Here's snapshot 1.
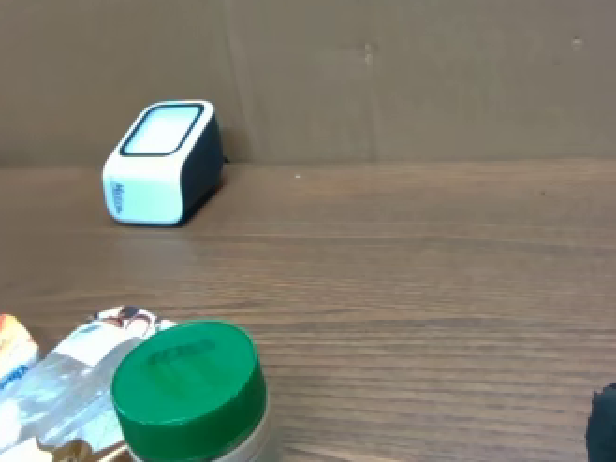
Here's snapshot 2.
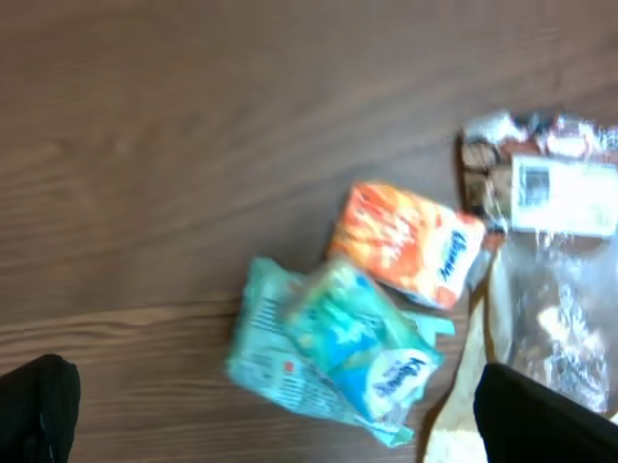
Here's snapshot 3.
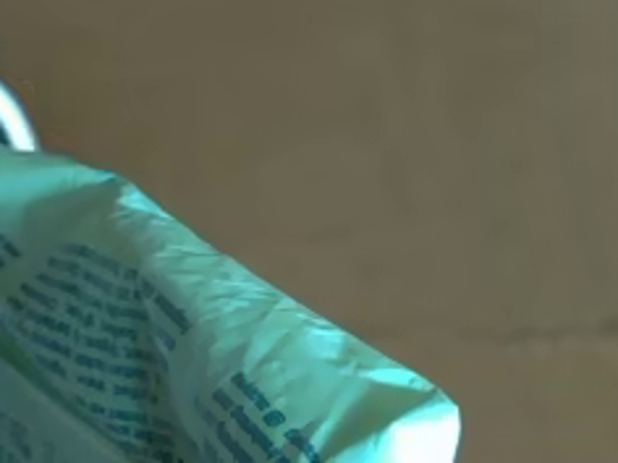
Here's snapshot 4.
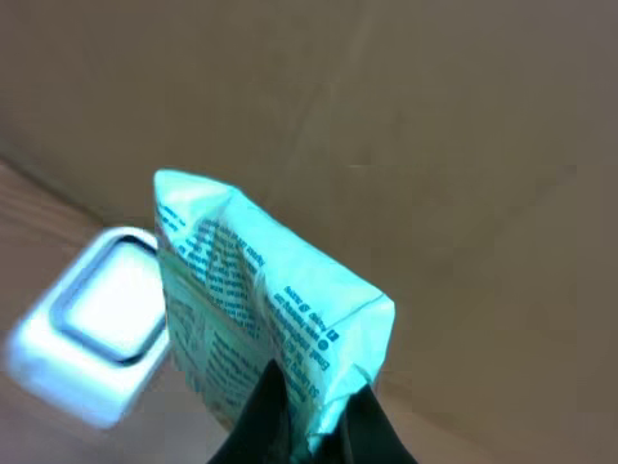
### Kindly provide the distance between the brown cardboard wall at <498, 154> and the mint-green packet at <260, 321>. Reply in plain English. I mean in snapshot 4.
0.200 m or so.

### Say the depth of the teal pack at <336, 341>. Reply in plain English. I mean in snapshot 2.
0.211 m from the camera.

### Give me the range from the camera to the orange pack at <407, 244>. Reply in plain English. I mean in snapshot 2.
Approximately 0.239 m.

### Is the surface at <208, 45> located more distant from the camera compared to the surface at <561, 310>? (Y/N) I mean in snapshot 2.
Y

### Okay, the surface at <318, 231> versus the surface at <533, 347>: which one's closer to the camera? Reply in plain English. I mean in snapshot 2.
Pretty sure it's the surface at <533, 347>.

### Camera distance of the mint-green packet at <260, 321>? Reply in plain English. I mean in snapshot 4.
Close to 0.093 m.

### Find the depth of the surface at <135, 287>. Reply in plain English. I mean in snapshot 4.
It's roughly 0.319 m from the lens.

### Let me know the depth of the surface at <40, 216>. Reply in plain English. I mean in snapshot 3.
0.111 m.

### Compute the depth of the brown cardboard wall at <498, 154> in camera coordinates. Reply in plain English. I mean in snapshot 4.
It's 0.238 m away.

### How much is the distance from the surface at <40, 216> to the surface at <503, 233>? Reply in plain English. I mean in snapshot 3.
Around 0.127 m, point to point.

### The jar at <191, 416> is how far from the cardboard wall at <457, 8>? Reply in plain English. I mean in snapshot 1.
About 0.451 m apart.

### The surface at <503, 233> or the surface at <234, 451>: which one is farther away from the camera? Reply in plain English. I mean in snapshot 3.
the surface at <503, 233>

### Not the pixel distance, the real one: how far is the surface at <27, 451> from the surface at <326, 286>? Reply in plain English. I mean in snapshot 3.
I'd say 0.120 m.

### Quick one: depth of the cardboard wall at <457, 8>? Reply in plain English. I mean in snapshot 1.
0.548 m, roughly.

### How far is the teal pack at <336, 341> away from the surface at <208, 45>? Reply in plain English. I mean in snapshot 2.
Just about 0.210 m.

